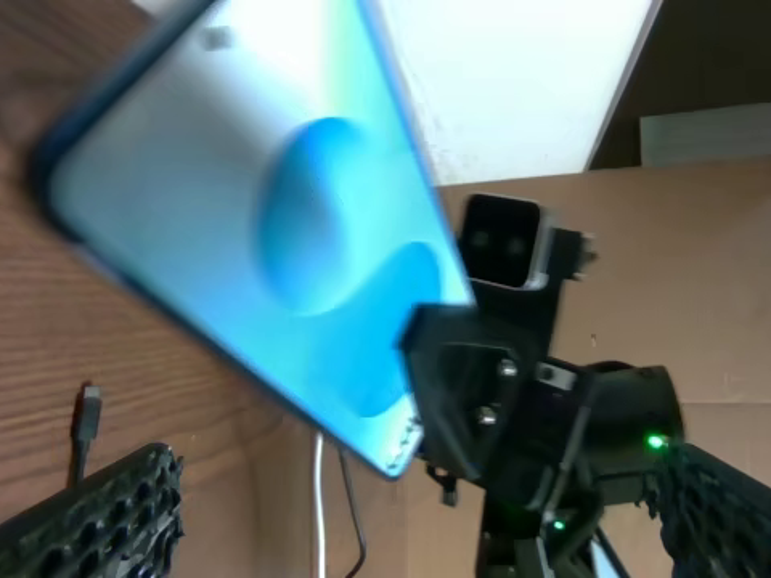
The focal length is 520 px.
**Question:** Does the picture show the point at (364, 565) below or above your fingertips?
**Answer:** Below

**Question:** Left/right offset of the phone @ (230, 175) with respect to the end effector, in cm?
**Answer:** Left: 3.1cm

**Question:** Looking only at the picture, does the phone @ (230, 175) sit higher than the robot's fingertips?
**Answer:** Yes

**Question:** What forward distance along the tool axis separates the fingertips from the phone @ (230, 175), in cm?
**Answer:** 1.7cm

